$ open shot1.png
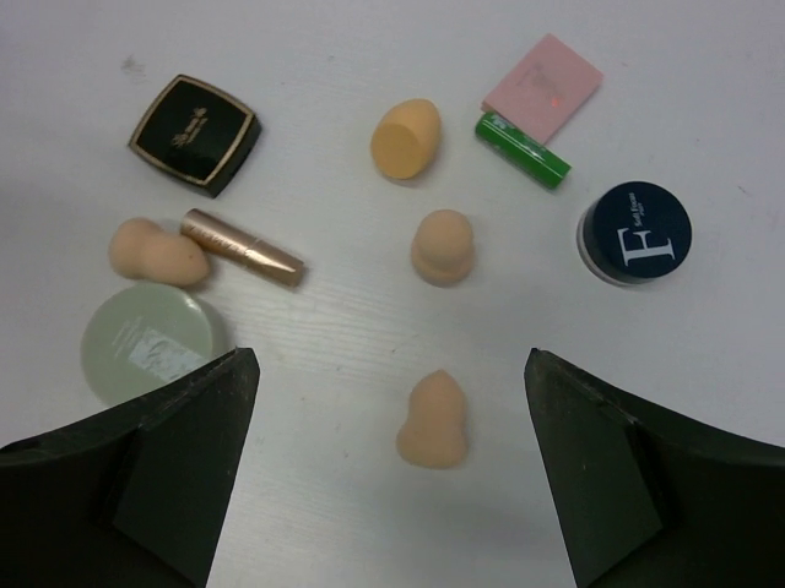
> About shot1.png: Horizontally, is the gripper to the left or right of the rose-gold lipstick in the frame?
right
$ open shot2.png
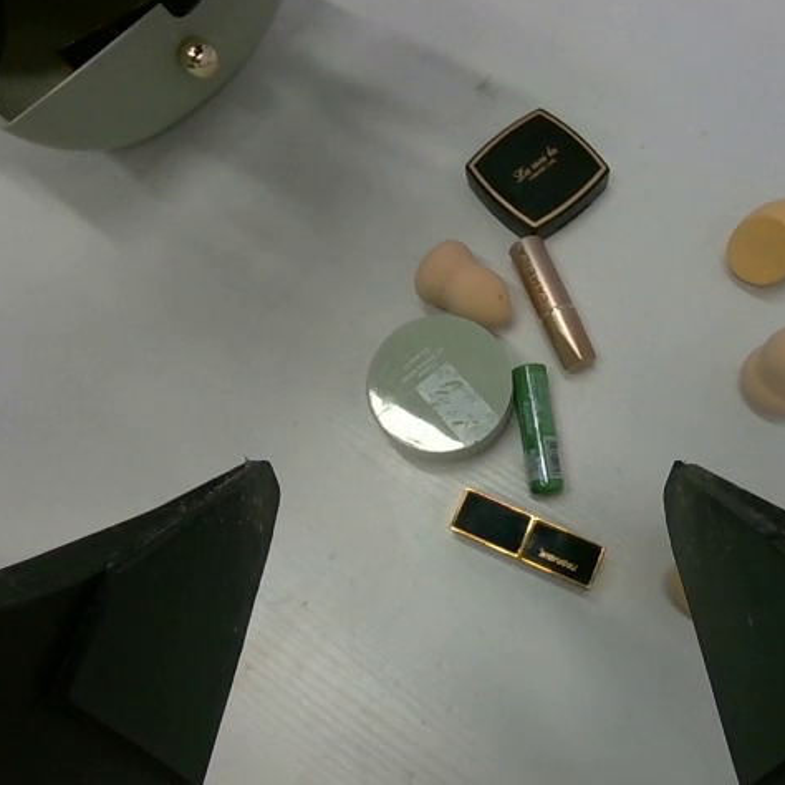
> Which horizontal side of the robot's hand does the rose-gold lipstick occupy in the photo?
right
